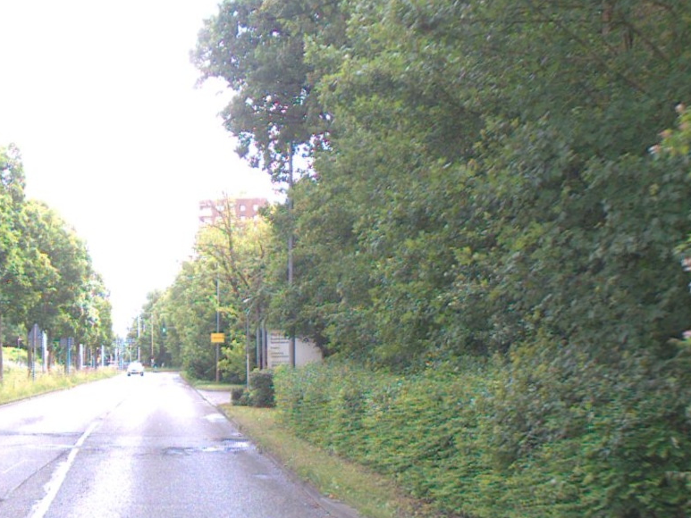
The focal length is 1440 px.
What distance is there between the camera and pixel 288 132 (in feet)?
97.6

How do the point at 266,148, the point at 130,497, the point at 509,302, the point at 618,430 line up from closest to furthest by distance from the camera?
the point at 618,430 < the point at 509,302 < the point at 130,497 < the point at 266,148

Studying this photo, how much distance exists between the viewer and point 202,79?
99.4ft

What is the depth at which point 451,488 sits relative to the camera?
13.4m

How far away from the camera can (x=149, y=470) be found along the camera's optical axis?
68.2ft

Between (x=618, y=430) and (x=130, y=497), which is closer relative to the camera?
(x=618, y=430)

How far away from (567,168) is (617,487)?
2561 millimetres

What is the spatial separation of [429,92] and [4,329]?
51.1 m

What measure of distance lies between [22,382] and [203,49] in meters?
36.8

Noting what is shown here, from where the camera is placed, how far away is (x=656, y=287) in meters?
11.1

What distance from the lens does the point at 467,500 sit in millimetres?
13357

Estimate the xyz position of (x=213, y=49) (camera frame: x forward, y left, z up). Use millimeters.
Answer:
(29881, 2728, 4109)

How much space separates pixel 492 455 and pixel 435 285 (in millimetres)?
4271

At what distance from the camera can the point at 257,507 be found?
1576cm

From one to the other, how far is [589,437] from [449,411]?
3.87 m

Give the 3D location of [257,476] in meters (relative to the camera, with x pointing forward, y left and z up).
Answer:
(20.27, 1.24, -2.92)

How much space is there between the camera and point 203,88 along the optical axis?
30301 millimetres

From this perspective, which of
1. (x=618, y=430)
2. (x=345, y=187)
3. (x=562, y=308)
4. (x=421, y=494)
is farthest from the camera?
(x=345, y=187)

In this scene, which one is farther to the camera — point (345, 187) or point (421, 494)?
point (345, 187)

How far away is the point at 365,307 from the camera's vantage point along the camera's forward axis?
22798 mm

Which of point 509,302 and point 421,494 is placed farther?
point 421,494

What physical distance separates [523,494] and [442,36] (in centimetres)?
339

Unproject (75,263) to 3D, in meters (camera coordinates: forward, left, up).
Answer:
(72.96, 13.76, -0.17)
